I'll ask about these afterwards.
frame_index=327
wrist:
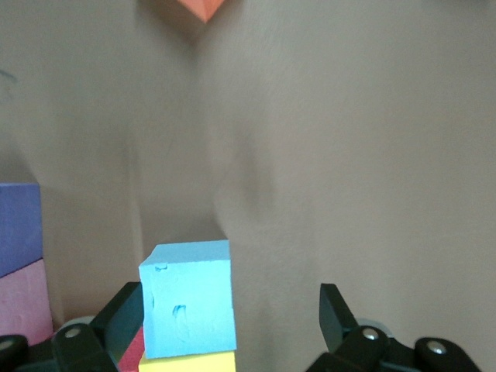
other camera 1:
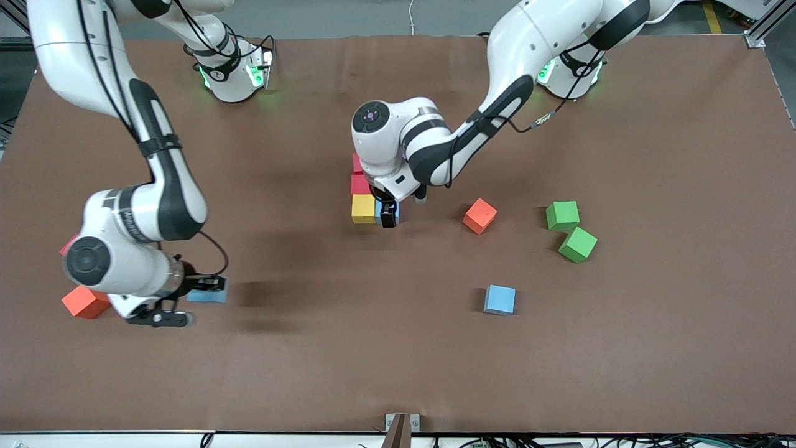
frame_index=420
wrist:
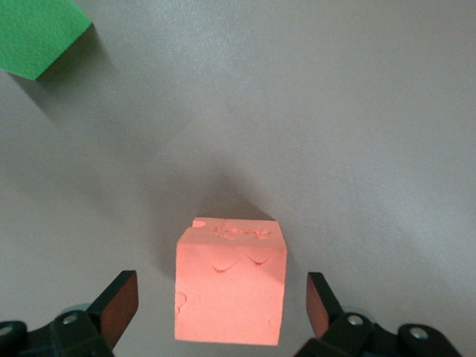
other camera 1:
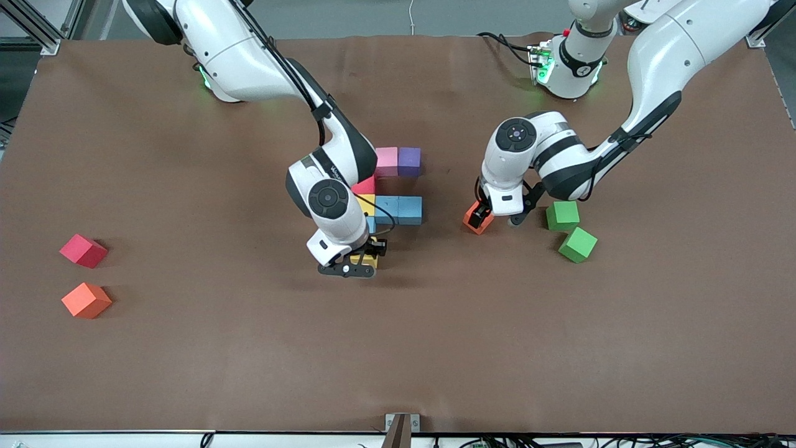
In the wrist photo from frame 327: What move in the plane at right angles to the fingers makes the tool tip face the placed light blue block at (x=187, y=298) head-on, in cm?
left 2.5; up 0.1
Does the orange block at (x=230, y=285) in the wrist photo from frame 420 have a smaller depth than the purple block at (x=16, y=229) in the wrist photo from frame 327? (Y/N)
Y
